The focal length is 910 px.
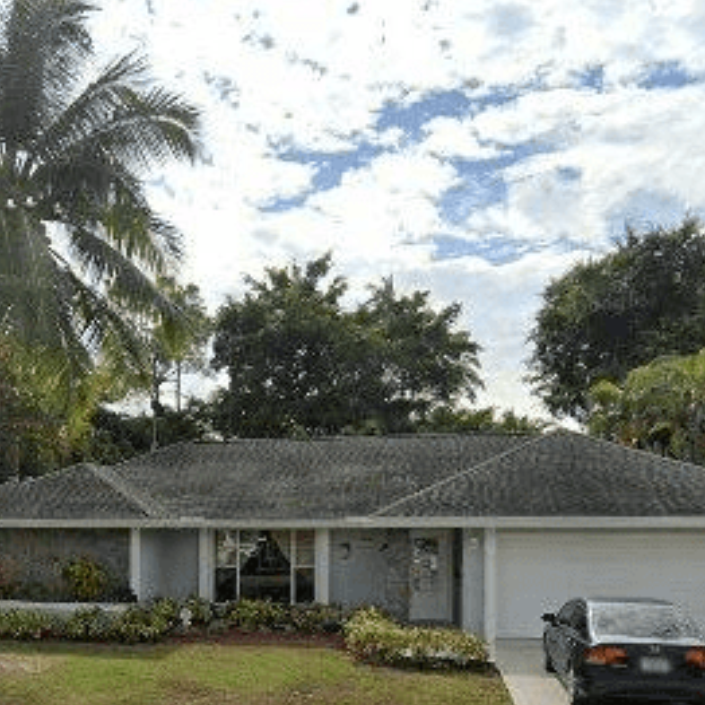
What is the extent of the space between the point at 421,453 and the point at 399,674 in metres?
11.6

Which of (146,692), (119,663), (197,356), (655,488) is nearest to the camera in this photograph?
(146,692)

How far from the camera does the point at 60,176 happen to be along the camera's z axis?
15026mm

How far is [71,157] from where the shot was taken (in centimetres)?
1501

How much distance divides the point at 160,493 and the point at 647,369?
14.5 m

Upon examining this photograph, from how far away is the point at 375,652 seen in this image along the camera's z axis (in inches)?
602

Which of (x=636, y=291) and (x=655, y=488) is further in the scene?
(x=636, y=291)

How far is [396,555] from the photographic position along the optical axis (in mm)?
20703

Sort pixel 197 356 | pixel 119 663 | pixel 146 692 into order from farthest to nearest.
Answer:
pixel 197 356 > pixel 119 663 > pixel 146 692

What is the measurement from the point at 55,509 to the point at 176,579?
3.48 metres

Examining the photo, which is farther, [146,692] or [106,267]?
[106,267]

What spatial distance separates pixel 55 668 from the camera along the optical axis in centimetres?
1365

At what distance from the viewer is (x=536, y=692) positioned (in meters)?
12.8

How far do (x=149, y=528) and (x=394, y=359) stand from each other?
1974 cm

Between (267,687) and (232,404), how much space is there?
2486 centimetres

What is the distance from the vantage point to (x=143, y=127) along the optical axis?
49.6ft

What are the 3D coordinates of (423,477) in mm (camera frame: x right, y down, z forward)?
(1742, 3226, 23514)

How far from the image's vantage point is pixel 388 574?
20727 millimetres

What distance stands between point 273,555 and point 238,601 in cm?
188

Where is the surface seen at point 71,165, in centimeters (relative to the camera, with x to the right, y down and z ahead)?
(-458, -298, 1499)

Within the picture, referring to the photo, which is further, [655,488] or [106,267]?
[655,488]

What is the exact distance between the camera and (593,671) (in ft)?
37.1

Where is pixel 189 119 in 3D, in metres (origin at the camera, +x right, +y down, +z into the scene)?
(-2.67, -3.62, 15.24)
